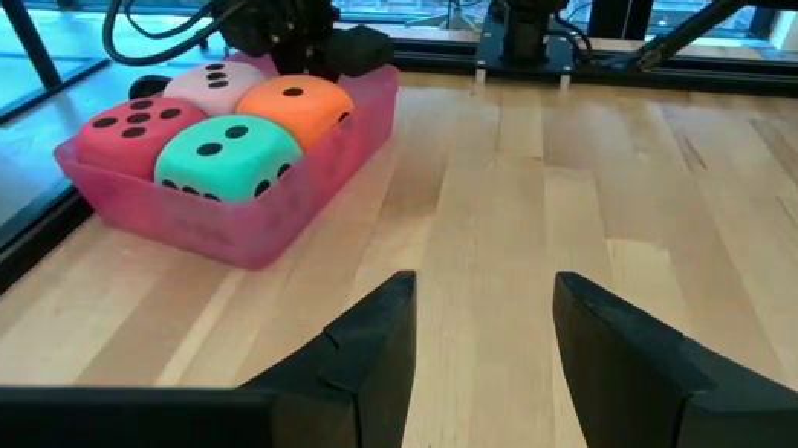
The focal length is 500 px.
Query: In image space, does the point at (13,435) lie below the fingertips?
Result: yes
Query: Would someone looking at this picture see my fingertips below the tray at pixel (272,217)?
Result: yes
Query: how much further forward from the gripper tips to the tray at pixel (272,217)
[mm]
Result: 235
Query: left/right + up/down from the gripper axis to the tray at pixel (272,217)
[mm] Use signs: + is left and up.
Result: [128, -74]
